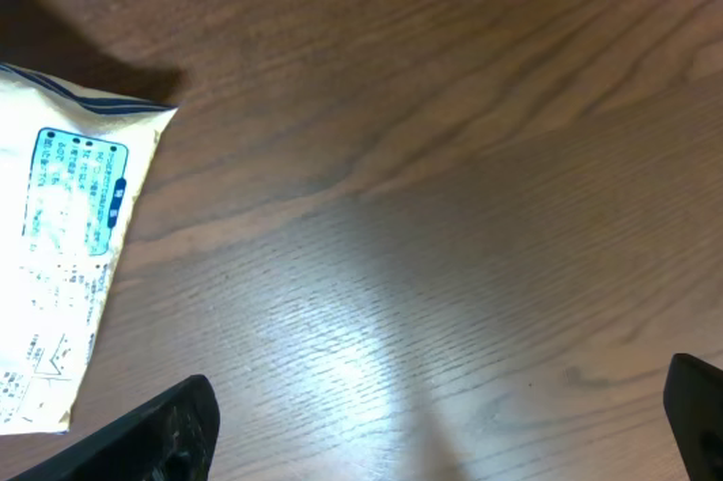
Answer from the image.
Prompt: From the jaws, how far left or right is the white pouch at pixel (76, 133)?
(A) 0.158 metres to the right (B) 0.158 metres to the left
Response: B

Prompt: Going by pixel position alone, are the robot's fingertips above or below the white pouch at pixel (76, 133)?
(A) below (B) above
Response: A

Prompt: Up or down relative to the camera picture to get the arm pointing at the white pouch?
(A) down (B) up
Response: B

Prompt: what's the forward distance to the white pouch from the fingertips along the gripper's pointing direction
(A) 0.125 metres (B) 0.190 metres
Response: A

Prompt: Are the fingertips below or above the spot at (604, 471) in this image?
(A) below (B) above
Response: B

